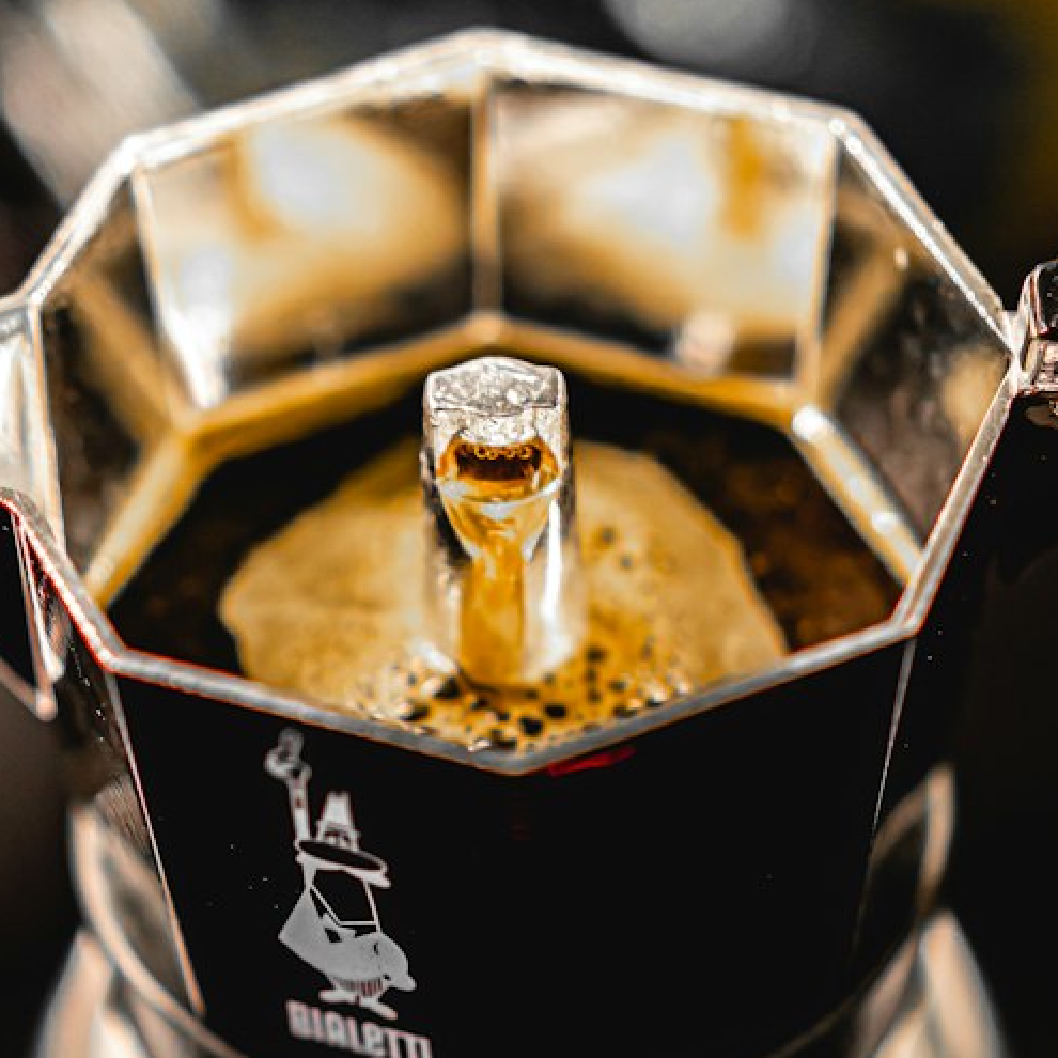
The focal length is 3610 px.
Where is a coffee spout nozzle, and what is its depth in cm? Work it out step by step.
Location: (501, 520)
Edge pixels: (490, 358), (516, 687)
Size in the image = sqrt((516 - 490)^2 + (687 - 358)^2) = 330 px
Real size: about 2.7 cm
Depth = focal length * real size / size in the image = 3610 * 2.7 / 330 = 29.5 cm
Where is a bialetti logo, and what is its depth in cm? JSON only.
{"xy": [343, 926], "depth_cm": 28.6}
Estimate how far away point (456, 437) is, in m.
0.291
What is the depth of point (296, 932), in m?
0.288
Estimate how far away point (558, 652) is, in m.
0.304
